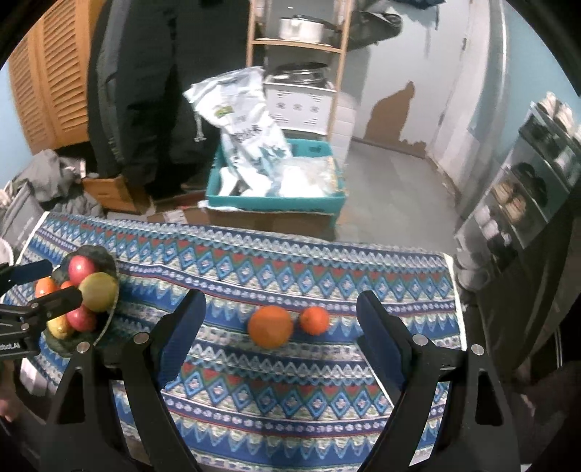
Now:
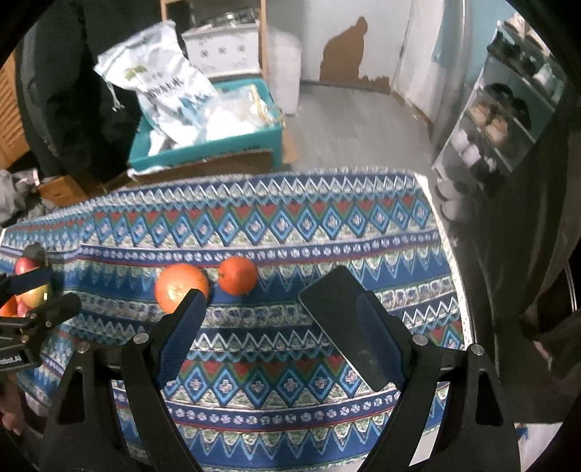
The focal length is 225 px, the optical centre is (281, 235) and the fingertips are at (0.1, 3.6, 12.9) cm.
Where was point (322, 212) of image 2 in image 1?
[376, 279]
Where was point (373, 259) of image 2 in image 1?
[406, 318]
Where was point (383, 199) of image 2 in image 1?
[419, 274]
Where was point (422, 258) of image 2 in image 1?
[441, 321]
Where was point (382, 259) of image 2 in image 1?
[413, 319]
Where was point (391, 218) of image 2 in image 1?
[423, 289]
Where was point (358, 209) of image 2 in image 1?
[400, 280]
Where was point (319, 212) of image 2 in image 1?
[374, 279]
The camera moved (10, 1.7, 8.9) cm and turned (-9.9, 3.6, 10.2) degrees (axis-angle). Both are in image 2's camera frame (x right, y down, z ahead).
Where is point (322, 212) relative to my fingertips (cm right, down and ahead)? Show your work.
In image 1: (376, 279)
Lens distortion: too large to triangulate
Depth by eye ≈ 31.5 cm
Right of the camera ≈ 5.9 cm
Down from the camera ≈ -3.3 cm
Offset = (right, down, depth) - fingertips = (5.9, -3.3, 31.5) - (0.1, 3.6, 12.9) = (5.8, -6.9, 18.6) cm
Between the fingers? no
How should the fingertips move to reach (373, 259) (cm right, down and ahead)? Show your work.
In image 1: (406, 318)
Lens distortion: too large to triangulate
Depth by eye ≈ 28.6 cm
Right of the camera ≈ 12.6 cm
Down from the camera ≈ 3.4 cm
Offset = (right, down, depth) - fingertips = (12.6, 3.4, 28.6) - (0.1, 3.6, 12.9) = (12.5, -0.2, 15.7) cm
Between the fingers? no
